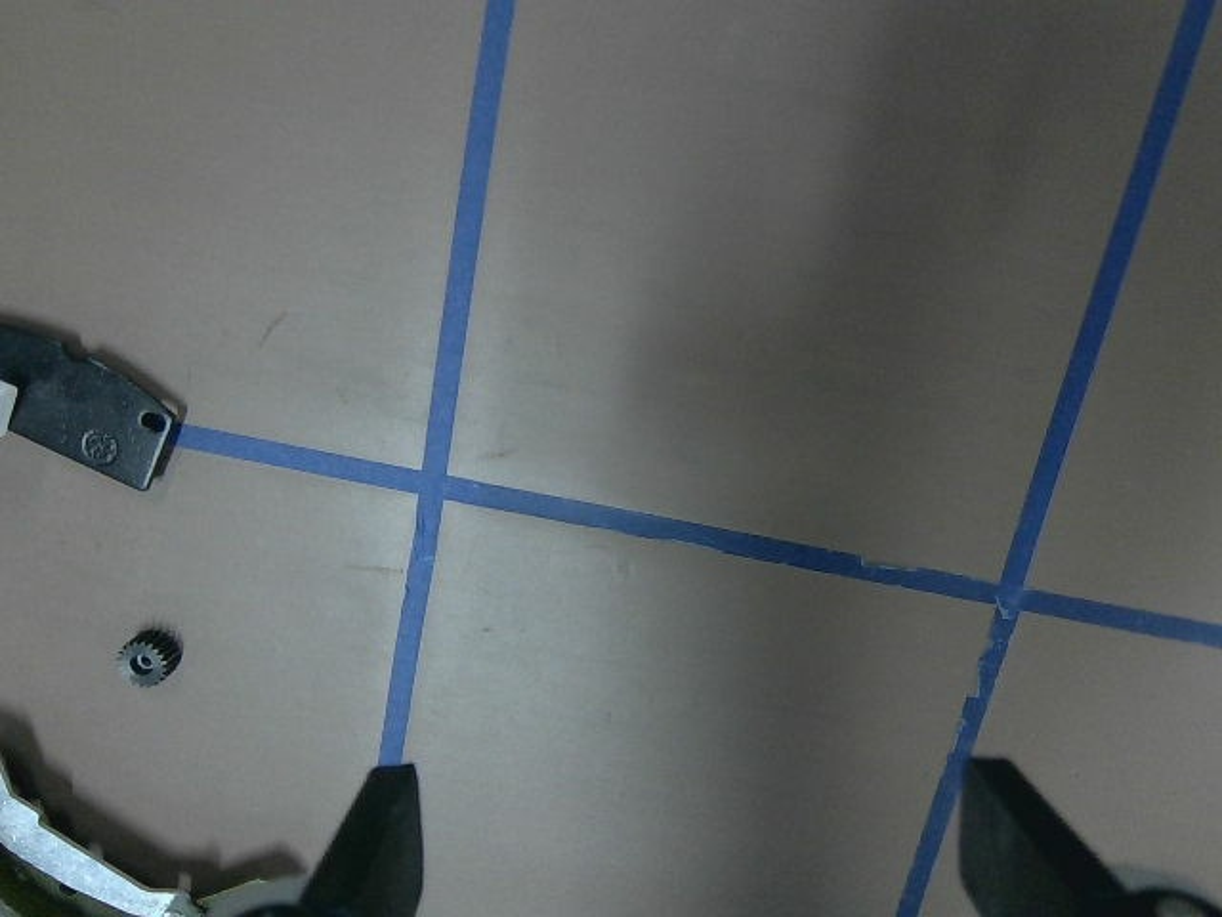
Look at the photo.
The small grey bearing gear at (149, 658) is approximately 2.5 cm in width.
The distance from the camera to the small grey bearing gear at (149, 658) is 37.0 cm.
